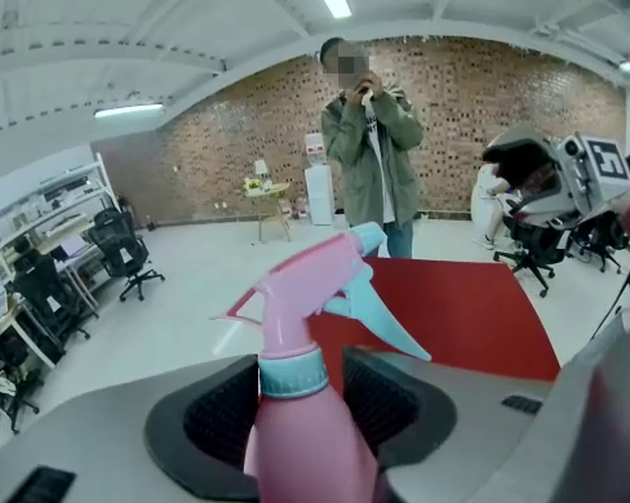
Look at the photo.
Find a person. Give the pixel, then the depth in cm. It may not be in the frame, in which case answer "can't see it".
=> x=371, y=142, 76 cm
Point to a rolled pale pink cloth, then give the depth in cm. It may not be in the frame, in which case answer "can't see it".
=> can't see it
